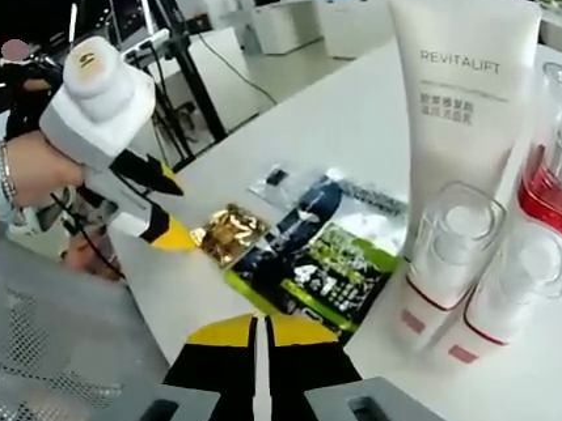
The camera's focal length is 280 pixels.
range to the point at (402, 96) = 37.9 cm
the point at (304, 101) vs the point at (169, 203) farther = the point at (304, 101)
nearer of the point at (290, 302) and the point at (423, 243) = the point at (423, 243)
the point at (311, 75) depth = 243.2 cm
